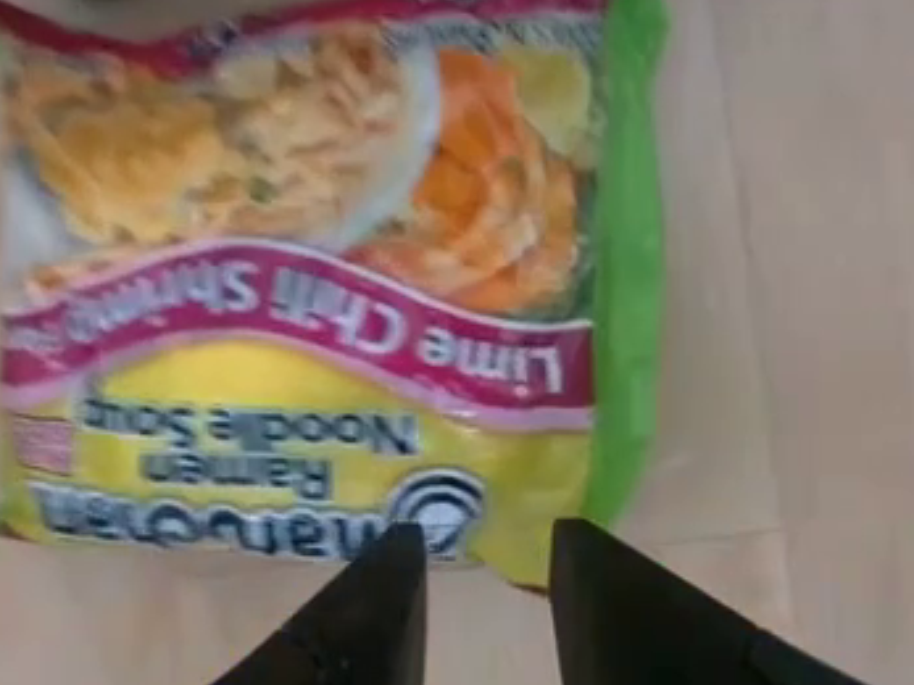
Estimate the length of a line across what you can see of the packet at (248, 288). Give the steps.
Actual span ≈ 12.8 cm
Edge pixels: (3, 303), (663, 263)
Span in the image = √((663 - 3)² + (303 - 263)²) = 661 px
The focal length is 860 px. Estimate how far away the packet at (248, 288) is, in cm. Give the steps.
Depth = focal length · actual span / span in the image = 860 · 12.8 / 661 = 16.7 cm
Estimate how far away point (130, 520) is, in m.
0.17
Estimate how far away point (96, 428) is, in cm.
16.9
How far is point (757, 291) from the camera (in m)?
0.17
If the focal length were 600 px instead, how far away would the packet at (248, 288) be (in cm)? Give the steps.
Depth = focal length · actual span / span in the image = 600 · 12.8 / 661 = 11.6 cm
